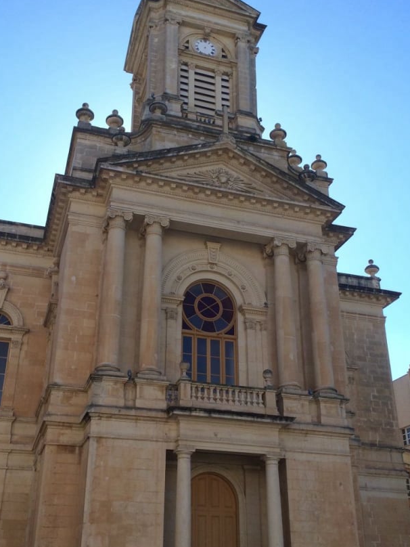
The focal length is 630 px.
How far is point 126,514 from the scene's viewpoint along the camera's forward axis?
47.4 ft

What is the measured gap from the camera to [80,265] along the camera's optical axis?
711 inches

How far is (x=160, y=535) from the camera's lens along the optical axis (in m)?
14.5

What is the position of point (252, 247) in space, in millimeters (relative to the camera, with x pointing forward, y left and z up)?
(20113, -1521, 828)

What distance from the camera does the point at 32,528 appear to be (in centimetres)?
1589

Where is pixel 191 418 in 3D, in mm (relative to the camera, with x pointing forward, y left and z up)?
(15605, 331, -3625)

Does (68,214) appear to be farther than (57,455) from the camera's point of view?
Yes

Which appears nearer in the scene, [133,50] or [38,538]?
[38,538]

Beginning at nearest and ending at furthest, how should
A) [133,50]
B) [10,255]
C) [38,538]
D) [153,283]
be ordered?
1. [38,538]
2. [153,283]
3. [10,255]
4. [133,50]

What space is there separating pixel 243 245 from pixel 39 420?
8242 millimetres

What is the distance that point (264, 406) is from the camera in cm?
1682

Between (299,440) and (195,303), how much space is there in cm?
499

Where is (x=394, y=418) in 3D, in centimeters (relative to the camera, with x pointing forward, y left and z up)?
(2396, -726, -553)

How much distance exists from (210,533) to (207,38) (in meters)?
19.6

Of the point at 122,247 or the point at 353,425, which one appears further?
the point at 353,425

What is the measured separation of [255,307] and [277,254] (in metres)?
1.86

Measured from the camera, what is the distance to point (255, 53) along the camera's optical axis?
27.6 metres

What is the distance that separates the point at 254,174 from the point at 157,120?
12.9ft

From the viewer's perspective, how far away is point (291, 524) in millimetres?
15609

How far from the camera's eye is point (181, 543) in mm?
14281

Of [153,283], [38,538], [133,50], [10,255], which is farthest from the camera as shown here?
[133,50]

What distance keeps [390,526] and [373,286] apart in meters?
9.67

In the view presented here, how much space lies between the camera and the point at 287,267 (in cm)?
1941
